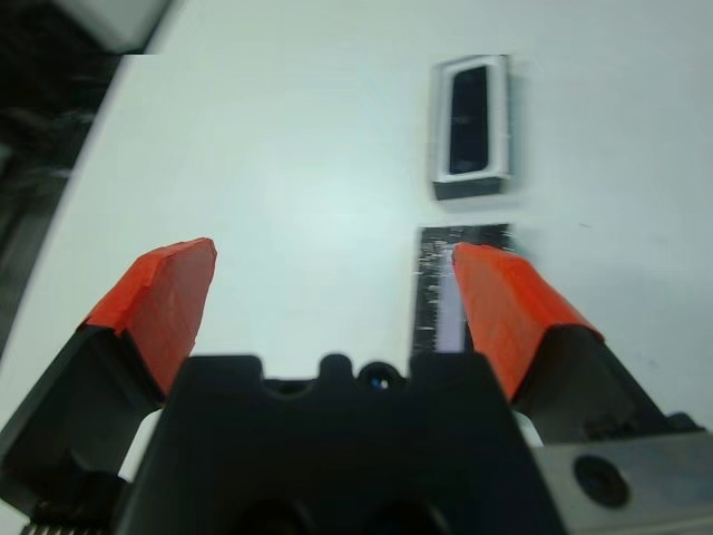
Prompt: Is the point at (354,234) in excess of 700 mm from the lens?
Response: Nope

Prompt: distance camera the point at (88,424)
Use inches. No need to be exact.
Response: Close to 3 in.

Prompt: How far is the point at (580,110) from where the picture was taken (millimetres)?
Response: I'd say 234 mm.

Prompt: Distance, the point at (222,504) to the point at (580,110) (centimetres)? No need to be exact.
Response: Roughly 31 cm.

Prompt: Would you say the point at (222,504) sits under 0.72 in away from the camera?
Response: Nope

